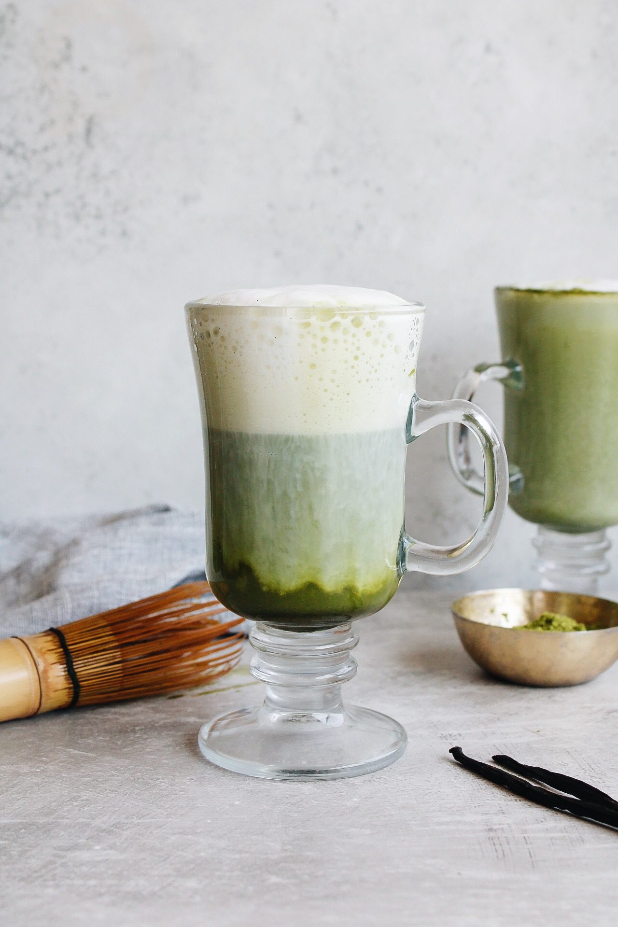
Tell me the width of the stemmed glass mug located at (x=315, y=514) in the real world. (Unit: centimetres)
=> 9.0 centimetres
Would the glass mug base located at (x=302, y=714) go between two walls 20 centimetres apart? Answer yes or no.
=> Yes
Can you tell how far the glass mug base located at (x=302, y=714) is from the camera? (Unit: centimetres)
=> 47.5 centimetres
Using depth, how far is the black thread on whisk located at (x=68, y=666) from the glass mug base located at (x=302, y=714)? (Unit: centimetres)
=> 8.0 centimetres
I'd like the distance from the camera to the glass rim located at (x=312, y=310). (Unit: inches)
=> 17.0 inches
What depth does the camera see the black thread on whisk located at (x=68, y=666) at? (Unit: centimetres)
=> 48.9 centimetres
